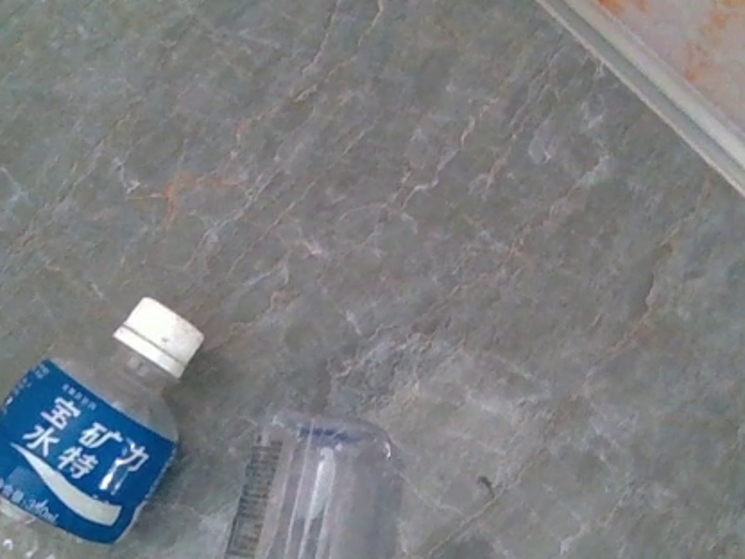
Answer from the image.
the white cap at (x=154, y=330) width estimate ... 20 mm.
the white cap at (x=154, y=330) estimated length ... 29 mm.
